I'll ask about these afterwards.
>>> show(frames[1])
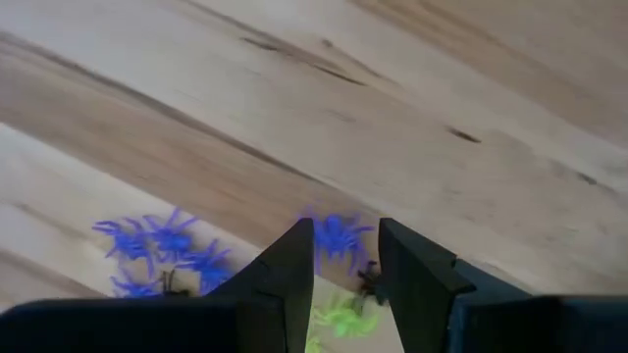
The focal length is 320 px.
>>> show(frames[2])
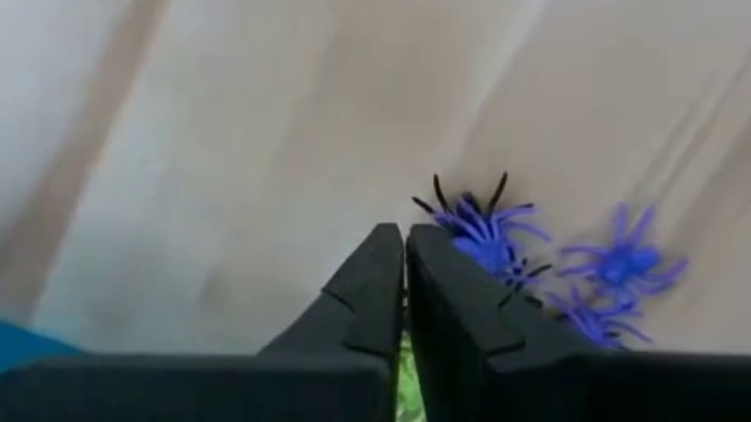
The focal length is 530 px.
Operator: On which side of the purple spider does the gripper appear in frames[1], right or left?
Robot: right
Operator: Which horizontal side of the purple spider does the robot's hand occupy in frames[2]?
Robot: left
